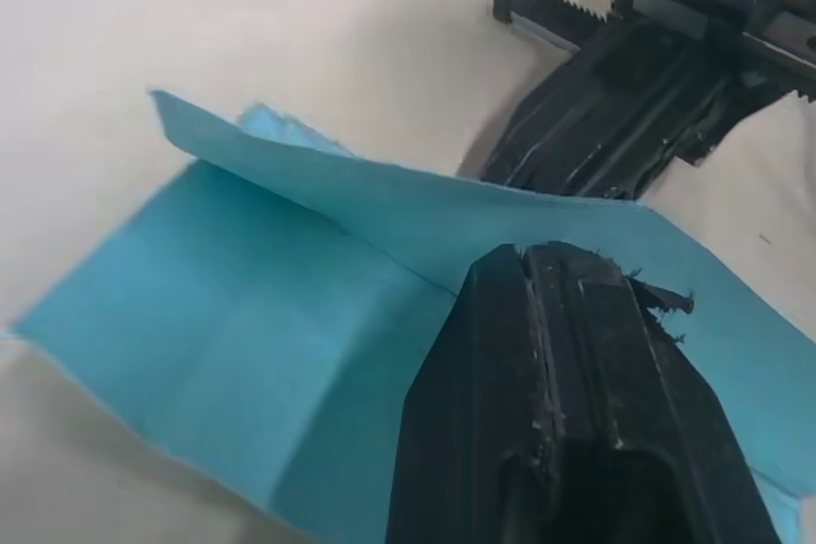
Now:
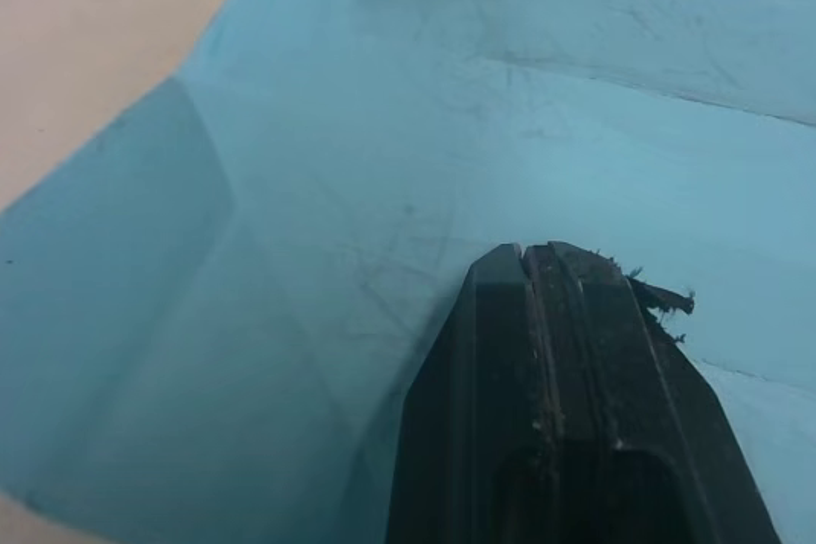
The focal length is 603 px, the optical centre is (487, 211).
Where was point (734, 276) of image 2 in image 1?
hidden
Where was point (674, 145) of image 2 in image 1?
hidden
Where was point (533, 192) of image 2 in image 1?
hidden
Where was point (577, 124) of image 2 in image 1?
hidden
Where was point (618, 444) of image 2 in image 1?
on the gripper
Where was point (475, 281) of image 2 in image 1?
on the gripper
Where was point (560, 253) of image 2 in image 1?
on the gripper
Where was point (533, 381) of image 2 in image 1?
on the gripper
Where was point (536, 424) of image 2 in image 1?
on the gripper
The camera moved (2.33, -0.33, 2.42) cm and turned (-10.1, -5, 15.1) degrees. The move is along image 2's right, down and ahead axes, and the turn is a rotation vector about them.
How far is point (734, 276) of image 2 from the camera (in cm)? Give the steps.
In image 1: hidden, so can't triangulate
Estimated depth ~ 10.2 cm
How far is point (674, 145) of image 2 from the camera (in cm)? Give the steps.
In image 1: hidden, so can't triangulate
Estimated depth ~ 11.4 cm
